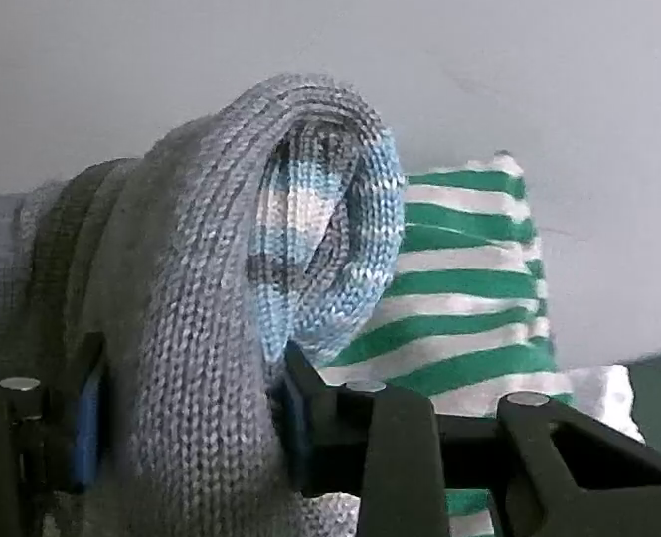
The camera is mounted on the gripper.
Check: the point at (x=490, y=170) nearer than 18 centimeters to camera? No
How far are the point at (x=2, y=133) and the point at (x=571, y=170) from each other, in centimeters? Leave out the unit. 27.5
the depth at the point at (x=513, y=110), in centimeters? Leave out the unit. 29.7
